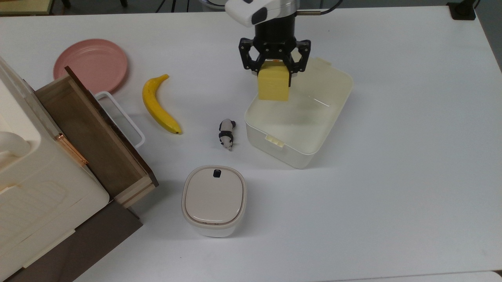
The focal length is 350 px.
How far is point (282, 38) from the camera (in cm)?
63.2
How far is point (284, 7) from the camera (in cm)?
58.1
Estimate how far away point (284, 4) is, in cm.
57.6
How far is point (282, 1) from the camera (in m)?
0.572
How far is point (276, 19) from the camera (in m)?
0.608
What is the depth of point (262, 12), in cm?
57.0
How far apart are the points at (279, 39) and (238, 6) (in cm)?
10.2
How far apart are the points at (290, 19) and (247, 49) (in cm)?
11.1
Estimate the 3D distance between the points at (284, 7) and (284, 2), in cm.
0.9
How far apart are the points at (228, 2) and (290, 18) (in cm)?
11.2
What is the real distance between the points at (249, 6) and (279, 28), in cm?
7.5
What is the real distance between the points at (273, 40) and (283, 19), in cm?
4.0
